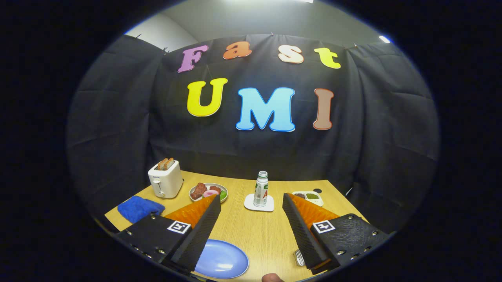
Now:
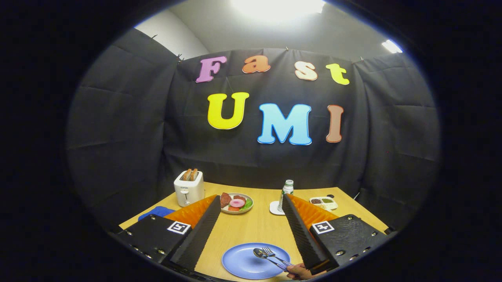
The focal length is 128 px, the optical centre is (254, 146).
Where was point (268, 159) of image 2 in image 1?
[247, 147]
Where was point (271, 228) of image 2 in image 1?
[242, 224]
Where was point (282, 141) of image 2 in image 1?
[262, 127]
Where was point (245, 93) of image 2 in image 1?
[223, 78]
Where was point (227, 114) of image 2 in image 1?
[205, 101]
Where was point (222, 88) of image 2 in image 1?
[202, 75]
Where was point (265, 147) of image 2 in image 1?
[244, 134]
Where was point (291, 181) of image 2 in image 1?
[264, 173]
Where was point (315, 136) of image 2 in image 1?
[299, 121]
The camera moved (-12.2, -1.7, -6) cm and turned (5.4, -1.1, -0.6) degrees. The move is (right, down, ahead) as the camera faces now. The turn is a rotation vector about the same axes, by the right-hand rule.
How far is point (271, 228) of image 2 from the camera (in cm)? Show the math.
Same point in image 1: (242, 224)
Lens distortion: too large to triangulate
Depth by eye ≈ 42.7 cm
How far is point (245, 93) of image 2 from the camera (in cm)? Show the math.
Same point in image 1: (223, 78)
Lens distortion: too large to triangulate
Depth by eye ≈ 87.1 cm
